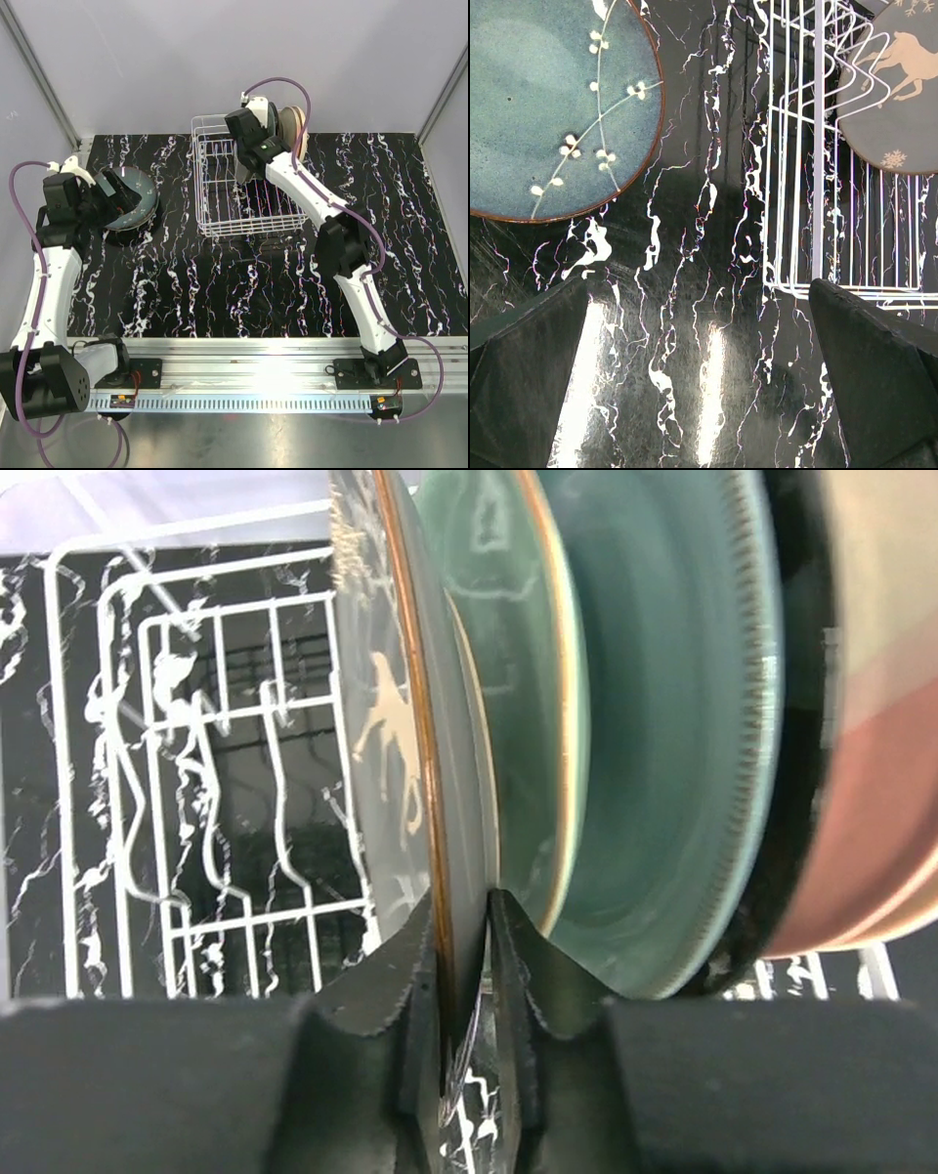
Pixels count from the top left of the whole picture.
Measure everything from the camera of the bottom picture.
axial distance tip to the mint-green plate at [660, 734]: 31 millimetres
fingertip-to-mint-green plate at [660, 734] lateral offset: right by 49 millimetres
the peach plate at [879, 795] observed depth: 161 millimetres
